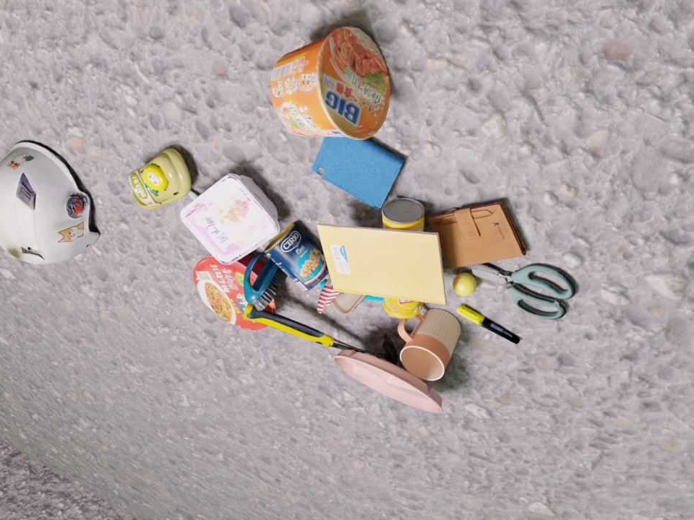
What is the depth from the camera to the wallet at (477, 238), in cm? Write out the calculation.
Edges: (428, 220), (525, 253)
Actual size across the view ≈ 16.3 cm
Apparent size = √((525 - 428)² + (253 - 220)²) = 102 px
Focal length ≈ 660 px
Depth = focal length · actual size / apparent size = 660 · 16.3 / 102 = 105.5 cm
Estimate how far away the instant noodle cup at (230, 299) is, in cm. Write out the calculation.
Edges: (250, 254), (250, 330)
Actual size across the view ≈ 15.5 cm
Apparent size = 330 - 254 = 76 px
Depth = focal length · actual size / apparent size = 660 · 15.5 / 76 = 134.6 cm
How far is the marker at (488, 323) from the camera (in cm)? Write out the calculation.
Edges: (458, 306), (520, 341)
Actual size across the view ≈ 12.6 cm
Apparent size = √((520 - 458)² + (341 - 306)²) = 71 px
Depth = focal length · actual size / apparent size = 660 · 12.6 / 71 = 117.1 cm
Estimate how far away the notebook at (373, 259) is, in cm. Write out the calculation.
Edges: (324, 257), (442, 266)
Actual size across the view ≈ 19.4 cm
Apparent size = √((442 - 324)² + (266 - 257)²) = 118 px
Depth = focal length · actual size / apparent size = 660 · 19.4 / 118 = 108.5 cm
